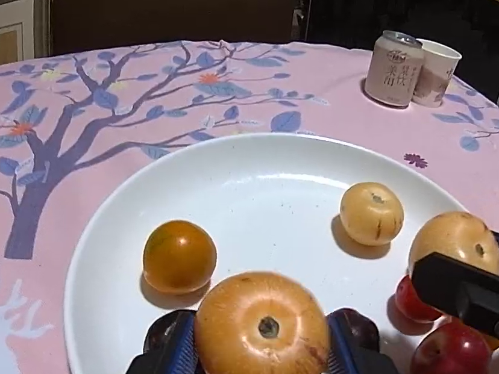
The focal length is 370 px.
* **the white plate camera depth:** 10.2 inches.
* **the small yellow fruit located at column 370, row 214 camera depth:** 8.5 inches.
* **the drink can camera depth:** 15.9 inches.
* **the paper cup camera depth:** 16.7 inches.
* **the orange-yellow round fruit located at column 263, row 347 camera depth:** 4.0 inches.
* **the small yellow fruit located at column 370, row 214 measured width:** 1.6 inches.
